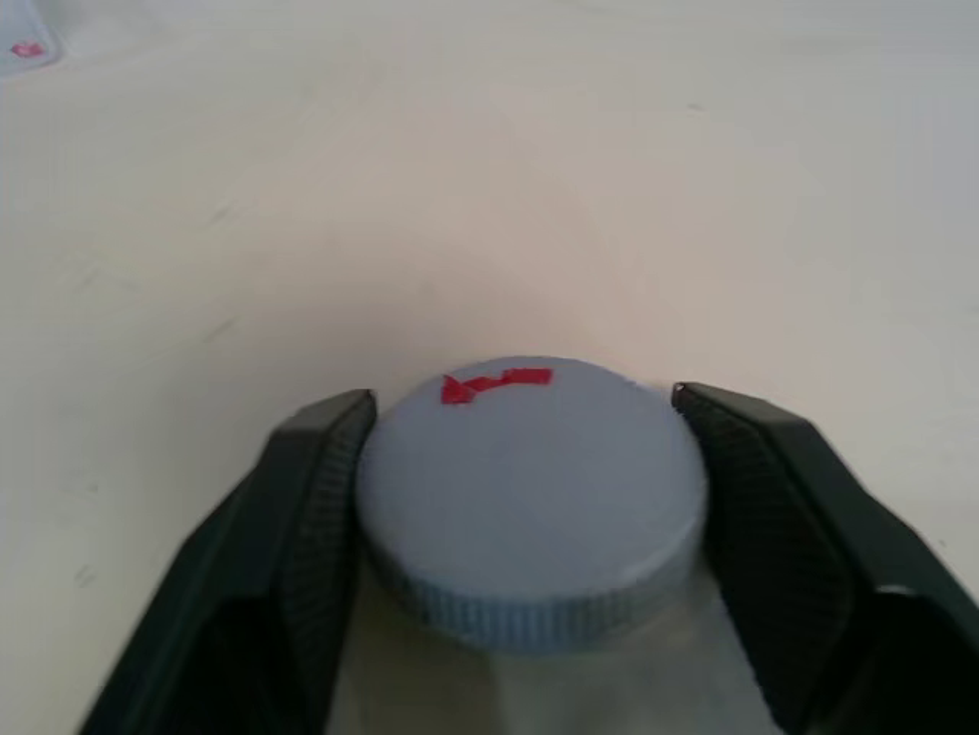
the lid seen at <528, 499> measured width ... 0.044 metres
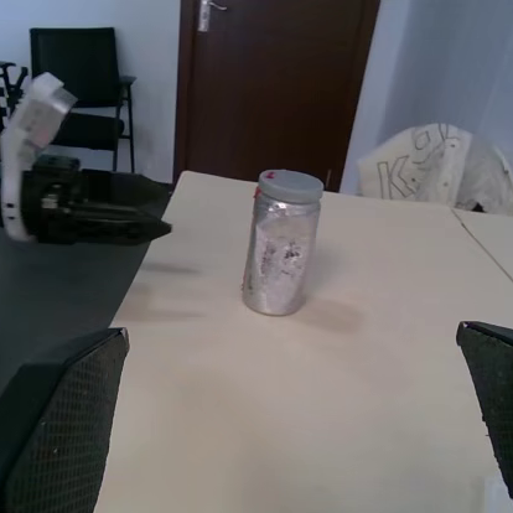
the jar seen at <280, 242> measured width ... 0.052 metres
